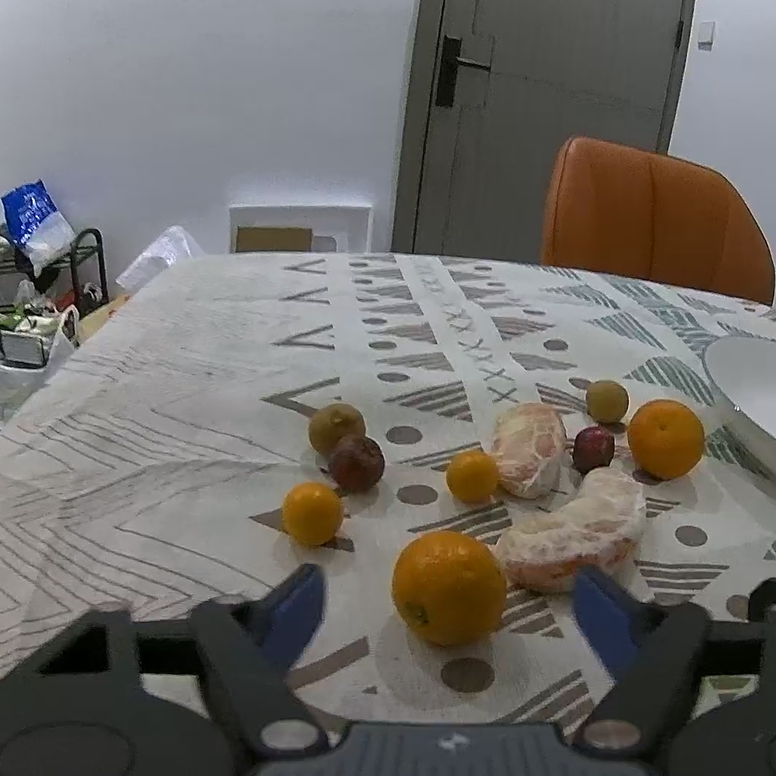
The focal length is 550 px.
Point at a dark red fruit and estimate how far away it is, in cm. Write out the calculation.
Pixel: (356, 459)
Endpoints: (337, 443), (376, 482)
Apparent size = sqrt((376 - 337)^2 + (482 - 443)^2) = 55 px
Actual size: about 2.5 cm
Distance = focal length * actual size / apparent size = 550 * 2.5 / 55 = 25.0 cm
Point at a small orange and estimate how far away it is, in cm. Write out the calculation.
Pixel: (447, 578)
Endpoints: (391, 588), (506, 588)
Apparent size = 506 - 391 = 115 px
Actual size: about 3.8 cm
Distance = focal length * actual size / apparent size = 550 * 3.8 / 115 = 18.2 cm
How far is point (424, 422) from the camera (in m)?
0.299
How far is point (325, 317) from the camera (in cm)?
39.4
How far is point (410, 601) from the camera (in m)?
0.173
